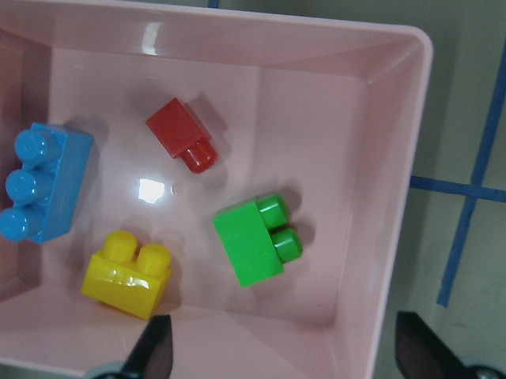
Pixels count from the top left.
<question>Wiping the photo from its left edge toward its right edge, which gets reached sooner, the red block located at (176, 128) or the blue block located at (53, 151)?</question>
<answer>the blue block</answer>
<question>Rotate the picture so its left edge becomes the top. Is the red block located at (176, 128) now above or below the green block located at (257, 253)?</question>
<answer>above</answer>
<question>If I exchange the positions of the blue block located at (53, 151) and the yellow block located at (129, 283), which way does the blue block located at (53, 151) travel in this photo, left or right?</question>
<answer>right</answer>
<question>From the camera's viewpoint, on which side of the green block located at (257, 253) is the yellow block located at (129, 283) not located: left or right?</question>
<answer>right</answer>
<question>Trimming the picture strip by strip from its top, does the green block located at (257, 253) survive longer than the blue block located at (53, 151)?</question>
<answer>yes</answer>
